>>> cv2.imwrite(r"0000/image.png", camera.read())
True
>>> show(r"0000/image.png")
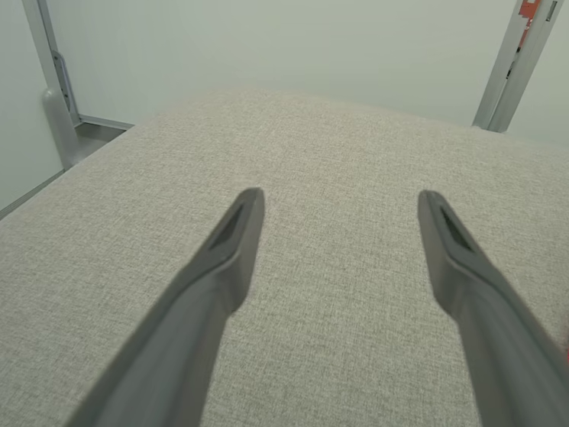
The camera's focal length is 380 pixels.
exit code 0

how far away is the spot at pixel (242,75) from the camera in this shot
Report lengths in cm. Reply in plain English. Its depth is about 81.0 centimetres.
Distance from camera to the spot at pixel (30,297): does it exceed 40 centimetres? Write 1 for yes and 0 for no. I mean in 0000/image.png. 0
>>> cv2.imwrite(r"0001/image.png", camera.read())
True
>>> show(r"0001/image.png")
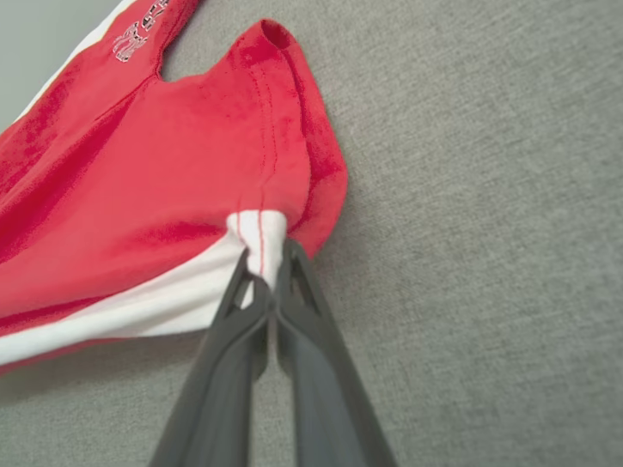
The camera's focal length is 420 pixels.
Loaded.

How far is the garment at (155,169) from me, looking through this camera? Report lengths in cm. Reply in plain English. 20.1 centimetres.
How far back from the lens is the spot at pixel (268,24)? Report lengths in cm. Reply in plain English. It's roughly 18.3 centimetres from the lens.
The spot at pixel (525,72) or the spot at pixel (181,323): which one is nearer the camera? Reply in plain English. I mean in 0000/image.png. It's the spot at pixel (181,323).
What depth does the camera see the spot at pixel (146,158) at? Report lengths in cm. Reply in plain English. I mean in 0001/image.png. The spot at pixel (146,158) sits about 21.1 centimetres away.
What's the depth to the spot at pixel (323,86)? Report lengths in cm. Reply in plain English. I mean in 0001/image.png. 17.4 centimetres.
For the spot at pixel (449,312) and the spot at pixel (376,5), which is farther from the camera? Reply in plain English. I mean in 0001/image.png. Looks like the spot at pixel (376,5).
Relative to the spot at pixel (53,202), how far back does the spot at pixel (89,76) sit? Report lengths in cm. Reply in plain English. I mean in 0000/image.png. 60.4 centimetres more distance.
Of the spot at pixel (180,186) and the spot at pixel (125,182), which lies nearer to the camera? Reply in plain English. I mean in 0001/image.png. The spot at pixel (180,186) sits closer.
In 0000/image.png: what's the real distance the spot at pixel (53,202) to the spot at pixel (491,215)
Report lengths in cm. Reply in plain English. They're about 35.7 centimetres apart.
